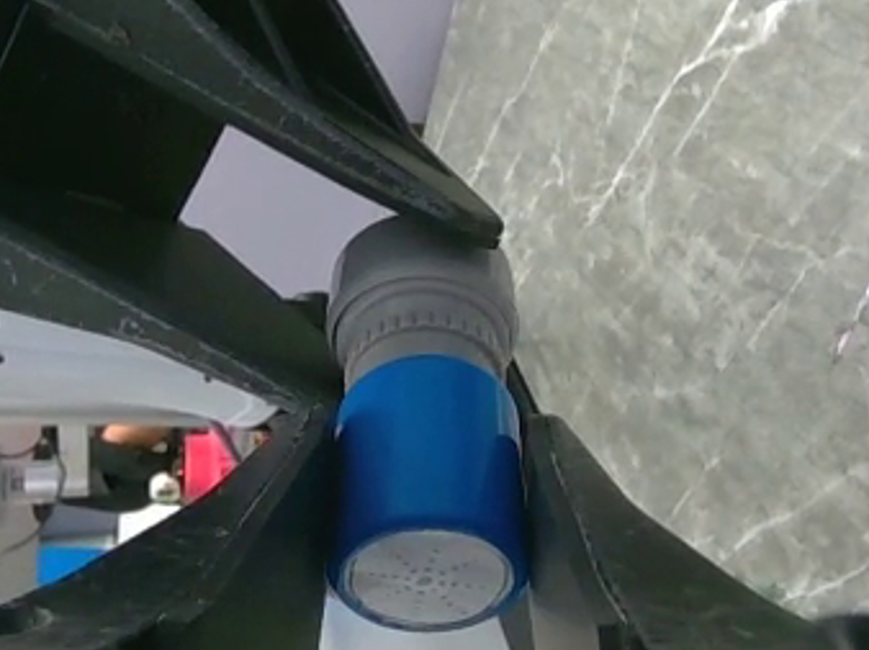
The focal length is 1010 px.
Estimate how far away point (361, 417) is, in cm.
14.1
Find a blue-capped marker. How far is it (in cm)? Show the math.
Pixel: (422, 312)
Opposite edges: (428, 229), (428, 630)
Size in pixels = 630 - 229 = 401 px
Physical size ≈ 6.2 cm
Distance = focal length · physical size / size in pixels = 1010 · 6.2 / 401 = 15.6 cm
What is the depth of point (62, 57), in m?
0.185
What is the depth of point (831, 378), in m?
0.358
